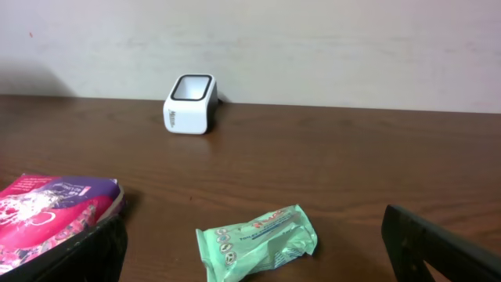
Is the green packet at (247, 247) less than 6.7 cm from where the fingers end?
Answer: No.
